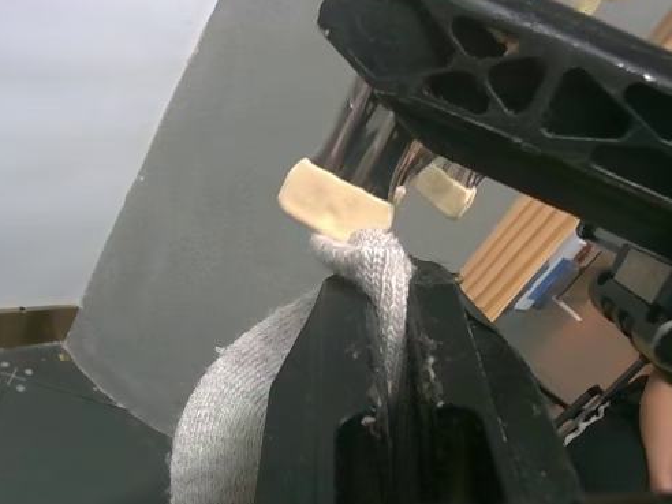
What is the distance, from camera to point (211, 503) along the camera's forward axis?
0.084m

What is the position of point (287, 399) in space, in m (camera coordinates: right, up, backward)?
(-0.006, -0.018, -0.067)

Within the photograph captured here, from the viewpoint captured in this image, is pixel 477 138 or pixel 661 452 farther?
pixel 661 452

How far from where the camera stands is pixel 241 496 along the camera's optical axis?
8.4cm

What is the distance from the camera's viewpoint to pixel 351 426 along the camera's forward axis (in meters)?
0.062

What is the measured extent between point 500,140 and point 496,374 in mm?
32

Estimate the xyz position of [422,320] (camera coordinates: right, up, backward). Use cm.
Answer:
(1.2, -0.9, -7.3)

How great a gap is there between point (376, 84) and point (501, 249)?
1.155ft

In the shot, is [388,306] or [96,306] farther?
[96,306]

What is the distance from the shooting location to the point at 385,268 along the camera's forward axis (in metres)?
0.080

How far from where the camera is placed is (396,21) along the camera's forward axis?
77 millimetres

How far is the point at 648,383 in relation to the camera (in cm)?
93.9

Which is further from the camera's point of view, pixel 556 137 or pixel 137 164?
pixel 137 164

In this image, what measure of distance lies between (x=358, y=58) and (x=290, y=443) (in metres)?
0.055

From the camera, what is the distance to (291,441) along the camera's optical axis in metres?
0.062

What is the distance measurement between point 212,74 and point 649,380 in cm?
92.5

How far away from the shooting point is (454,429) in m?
0.062

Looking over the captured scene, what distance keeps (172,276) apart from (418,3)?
894 mm

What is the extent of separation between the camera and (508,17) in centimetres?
7.2

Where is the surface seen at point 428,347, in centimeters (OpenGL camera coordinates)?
(1.2, -1.2, -6.9)
